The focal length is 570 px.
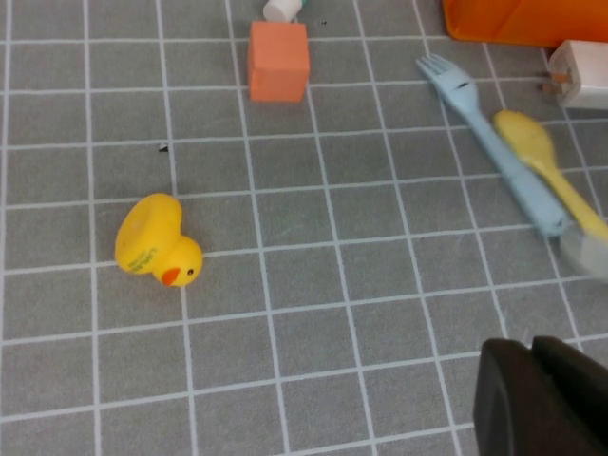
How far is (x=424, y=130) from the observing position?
1.358 feet

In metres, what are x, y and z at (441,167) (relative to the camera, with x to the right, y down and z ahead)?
(0.099, -0.049, 0.405)

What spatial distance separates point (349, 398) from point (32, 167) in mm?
239

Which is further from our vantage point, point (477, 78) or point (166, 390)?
point (477, 78)

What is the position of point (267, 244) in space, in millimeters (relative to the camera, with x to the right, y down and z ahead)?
(-21, 5, 362)

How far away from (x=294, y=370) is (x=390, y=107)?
20.2cm

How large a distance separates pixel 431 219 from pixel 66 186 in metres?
0.236

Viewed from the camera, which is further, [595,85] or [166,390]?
[595,85]

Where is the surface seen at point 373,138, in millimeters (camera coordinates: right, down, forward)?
(51, -70, 405)

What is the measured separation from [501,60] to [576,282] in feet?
0.594

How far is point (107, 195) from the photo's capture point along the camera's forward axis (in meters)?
0.358

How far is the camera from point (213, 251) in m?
0.355

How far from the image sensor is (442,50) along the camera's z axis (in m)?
0.444

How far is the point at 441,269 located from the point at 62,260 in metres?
0.235

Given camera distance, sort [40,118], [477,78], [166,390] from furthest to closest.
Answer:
[477,78] > [40,118] > [166,390]

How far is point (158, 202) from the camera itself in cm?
32.2

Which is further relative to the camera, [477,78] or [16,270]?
[477,78]

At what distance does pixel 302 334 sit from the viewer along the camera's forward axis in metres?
0.345

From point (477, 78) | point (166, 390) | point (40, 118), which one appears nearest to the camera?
point (166, 390)

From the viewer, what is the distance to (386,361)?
348 millimetres

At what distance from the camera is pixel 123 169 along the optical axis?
1.202ft

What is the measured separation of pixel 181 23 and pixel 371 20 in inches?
5.66

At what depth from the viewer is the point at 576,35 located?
0.440 metres
